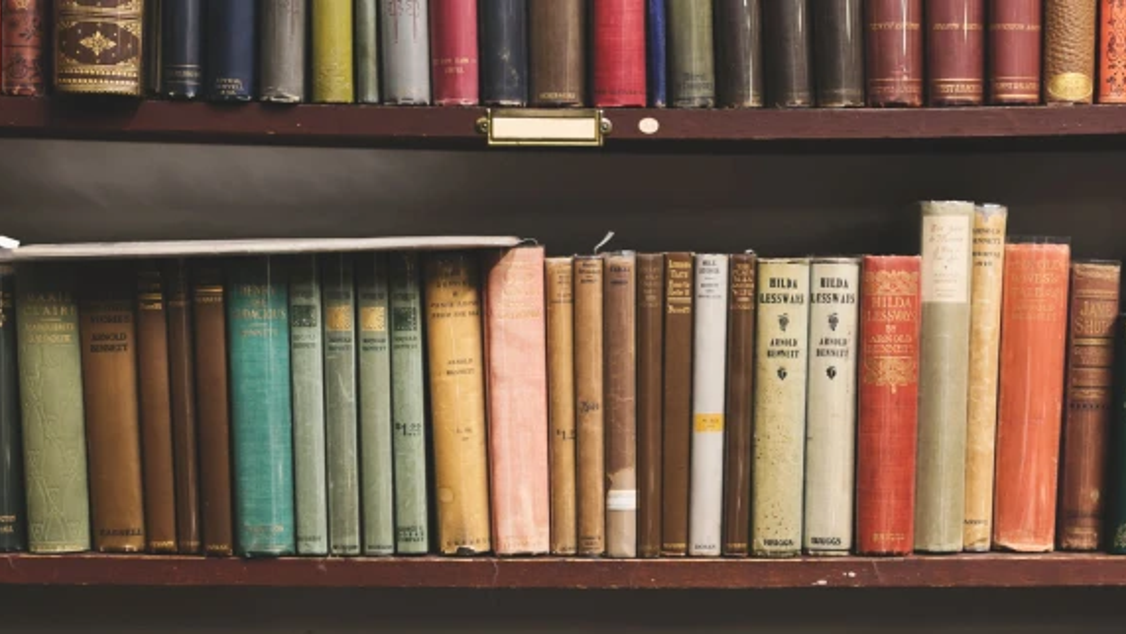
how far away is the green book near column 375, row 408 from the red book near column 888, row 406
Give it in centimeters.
32.9 cm
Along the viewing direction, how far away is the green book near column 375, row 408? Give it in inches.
48.2 in
